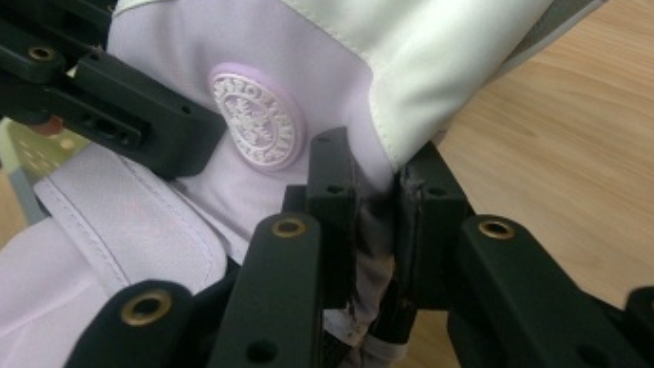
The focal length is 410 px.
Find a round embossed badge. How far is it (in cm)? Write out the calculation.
Location: (258, 120)
Edges: (238, 65), (284, 165)
Apparent span = √((284 - 238)² + (165 - 65)²) = 110 px
Actual span ≈ 2.5 cm
Distance = focal length · actual span / apparent span = 410 · 2.5 / 110 = 9.3 cm
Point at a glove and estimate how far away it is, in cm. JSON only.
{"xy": [342, 21], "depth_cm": 8.2}
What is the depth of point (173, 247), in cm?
9.6
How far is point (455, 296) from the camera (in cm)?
7.6
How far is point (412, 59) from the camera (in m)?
0.08
